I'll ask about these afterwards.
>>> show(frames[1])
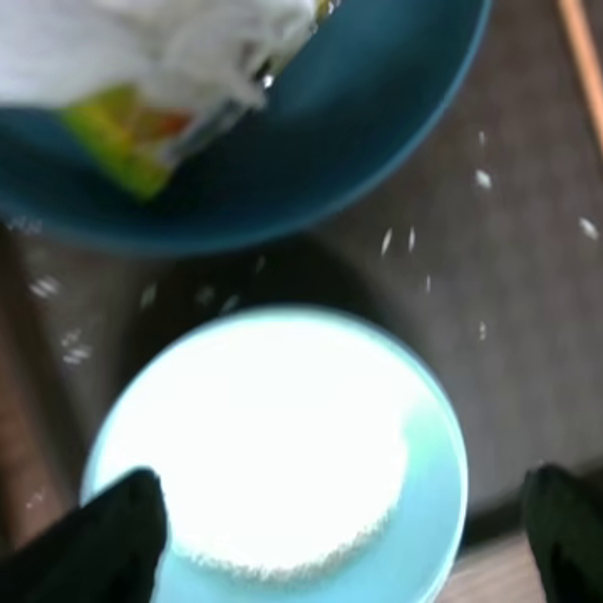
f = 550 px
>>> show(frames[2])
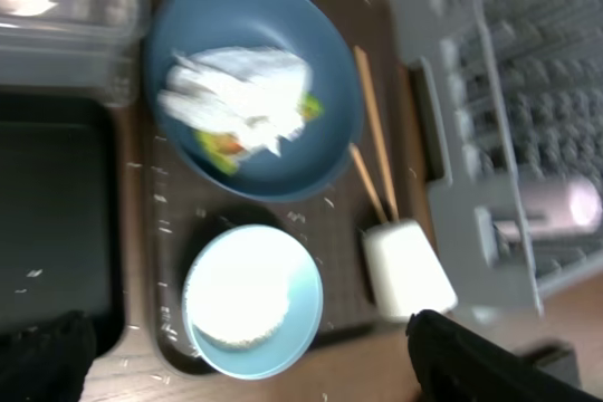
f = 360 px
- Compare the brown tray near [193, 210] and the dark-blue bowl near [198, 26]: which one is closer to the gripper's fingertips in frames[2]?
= brown tray
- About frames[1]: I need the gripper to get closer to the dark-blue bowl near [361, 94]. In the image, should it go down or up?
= up
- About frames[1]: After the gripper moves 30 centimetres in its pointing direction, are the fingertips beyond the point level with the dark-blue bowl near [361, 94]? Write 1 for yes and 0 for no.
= 1
